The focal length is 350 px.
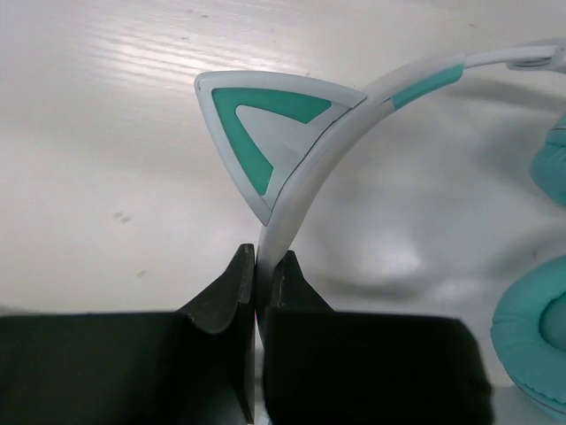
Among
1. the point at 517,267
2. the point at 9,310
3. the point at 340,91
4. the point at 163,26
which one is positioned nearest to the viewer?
the point at 340,91

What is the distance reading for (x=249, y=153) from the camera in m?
0.109

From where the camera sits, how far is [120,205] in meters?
0.223

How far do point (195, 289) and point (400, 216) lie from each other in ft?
0.475

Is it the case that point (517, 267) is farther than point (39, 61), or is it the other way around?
point (517, 267)

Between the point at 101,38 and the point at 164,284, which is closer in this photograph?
the point at 101,38

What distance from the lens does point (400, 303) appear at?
23.6 centimetres

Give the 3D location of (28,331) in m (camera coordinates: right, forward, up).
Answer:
(-0.025, 0.034, -0.011)

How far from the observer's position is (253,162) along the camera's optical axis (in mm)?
109

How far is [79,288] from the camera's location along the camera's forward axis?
24.3 centimetres

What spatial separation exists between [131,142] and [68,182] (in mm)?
51

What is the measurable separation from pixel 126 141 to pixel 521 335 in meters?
0.231

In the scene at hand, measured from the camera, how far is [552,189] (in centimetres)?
13.6

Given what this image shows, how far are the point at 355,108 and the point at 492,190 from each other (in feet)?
0.498

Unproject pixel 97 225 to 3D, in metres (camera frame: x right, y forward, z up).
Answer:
(-0.122, 0.228, -0.006)

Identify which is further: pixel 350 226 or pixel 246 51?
pixel 350 226

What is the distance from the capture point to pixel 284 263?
0.372 feet

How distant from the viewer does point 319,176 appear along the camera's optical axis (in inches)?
4.41

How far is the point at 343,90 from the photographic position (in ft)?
0.335

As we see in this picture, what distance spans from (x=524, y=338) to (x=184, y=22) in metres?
0.230

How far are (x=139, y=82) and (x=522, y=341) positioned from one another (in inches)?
9.26

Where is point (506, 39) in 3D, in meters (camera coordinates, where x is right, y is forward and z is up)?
(0.121, 0.186, 0.095)

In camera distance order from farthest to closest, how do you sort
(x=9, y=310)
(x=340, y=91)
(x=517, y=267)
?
(x=9, y=310), (x=517, y=267), (x=340, y=91)
